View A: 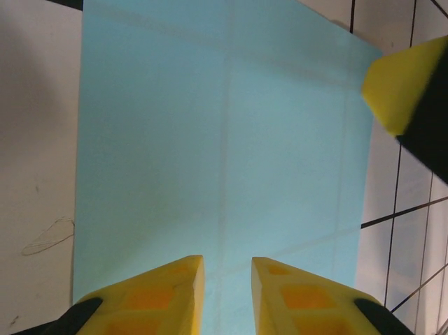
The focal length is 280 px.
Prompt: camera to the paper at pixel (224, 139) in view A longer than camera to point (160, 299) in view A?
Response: yep

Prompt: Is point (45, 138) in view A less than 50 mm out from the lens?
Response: nope

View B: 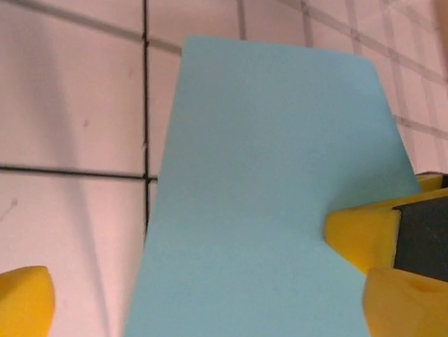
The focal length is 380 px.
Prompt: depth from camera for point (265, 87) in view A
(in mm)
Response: roughly 133 mm

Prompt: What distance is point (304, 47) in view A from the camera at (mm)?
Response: roughly 148 mm

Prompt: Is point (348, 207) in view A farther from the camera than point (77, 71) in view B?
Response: nope

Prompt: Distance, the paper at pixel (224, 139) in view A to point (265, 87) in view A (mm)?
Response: roughly 35 mm

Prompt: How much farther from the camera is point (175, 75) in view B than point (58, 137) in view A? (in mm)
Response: 197 mm

